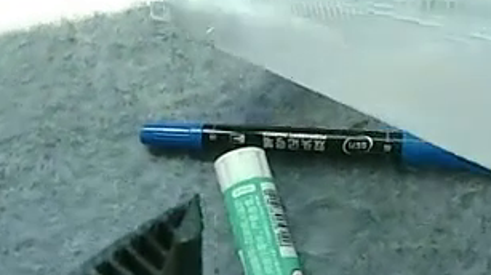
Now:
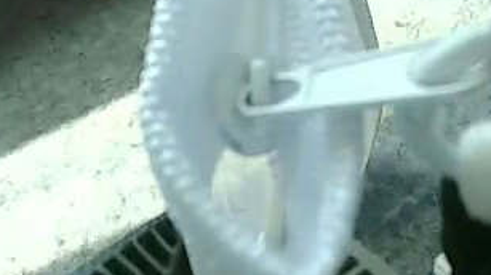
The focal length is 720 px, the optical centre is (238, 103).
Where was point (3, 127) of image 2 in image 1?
out of view
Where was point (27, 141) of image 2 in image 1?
out of view
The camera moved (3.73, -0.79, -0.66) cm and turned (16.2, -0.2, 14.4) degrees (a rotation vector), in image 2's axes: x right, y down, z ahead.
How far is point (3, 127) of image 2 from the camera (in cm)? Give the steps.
Same point in image 1: out of view, so can't triangulate
Estimated depth ~ 38.3 cm
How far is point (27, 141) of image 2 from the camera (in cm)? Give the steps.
Same point in image 1: out of view, so can't triangulate
Estimated depth ~ 37.2 cm
